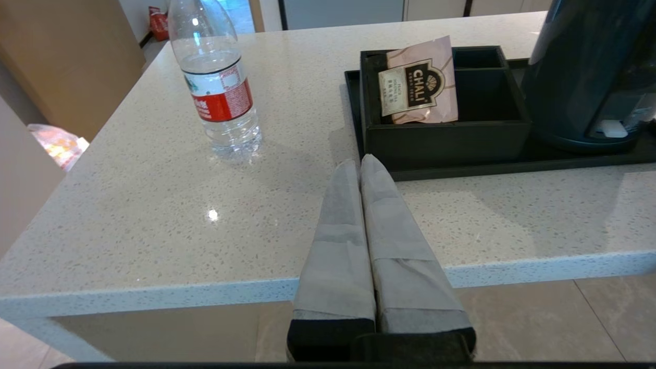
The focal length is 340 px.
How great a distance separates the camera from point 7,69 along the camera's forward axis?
56.29 inches

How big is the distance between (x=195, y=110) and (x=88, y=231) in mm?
230

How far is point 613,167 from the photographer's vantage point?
1.230 feet

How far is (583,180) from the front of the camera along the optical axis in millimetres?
363

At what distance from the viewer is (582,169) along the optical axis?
14.73 inches

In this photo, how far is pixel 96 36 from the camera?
1.990 metres

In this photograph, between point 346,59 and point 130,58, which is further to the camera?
point 130,58

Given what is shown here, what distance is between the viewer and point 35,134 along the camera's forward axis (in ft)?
4.913

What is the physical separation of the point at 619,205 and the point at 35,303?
56.7 cm

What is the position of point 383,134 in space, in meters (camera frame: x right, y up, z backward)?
(0.056, 0.050, -0.340)

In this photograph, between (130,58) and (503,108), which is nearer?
(503,108)

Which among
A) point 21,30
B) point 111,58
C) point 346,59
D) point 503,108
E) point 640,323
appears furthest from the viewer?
point 111,58

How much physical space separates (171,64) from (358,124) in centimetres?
40.1

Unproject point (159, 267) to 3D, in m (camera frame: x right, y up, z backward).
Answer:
(-0.156, -0.077, -0.309)

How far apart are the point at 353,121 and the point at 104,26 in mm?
2352

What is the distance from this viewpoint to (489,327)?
42.80 inches

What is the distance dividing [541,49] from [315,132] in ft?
0.908

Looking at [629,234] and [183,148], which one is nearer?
[629,234]

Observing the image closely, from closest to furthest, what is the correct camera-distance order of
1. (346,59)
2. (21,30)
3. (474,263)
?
(474,263) < (346,59) < (21,30)

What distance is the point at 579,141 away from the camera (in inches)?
14.52

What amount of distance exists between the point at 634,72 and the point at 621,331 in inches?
44.92

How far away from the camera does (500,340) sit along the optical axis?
105.7cm

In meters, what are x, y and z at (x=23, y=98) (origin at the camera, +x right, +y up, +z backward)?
(-1.371, 0.385, -1.499)
